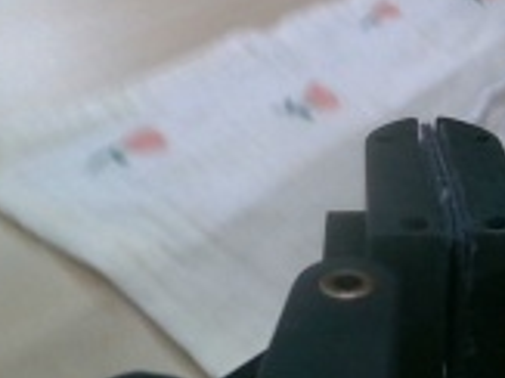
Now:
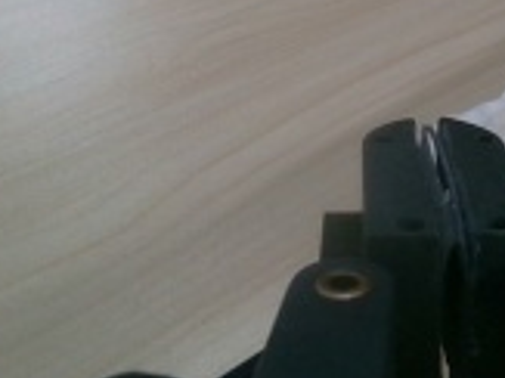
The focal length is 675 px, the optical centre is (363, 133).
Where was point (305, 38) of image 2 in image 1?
out of view
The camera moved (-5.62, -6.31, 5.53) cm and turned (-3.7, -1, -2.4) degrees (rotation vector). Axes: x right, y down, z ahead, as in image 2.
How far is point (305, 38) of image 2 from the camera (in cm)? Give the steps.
In image 1: out of view, so can't triangulate
Depth by eye ≈ 28.4 cm
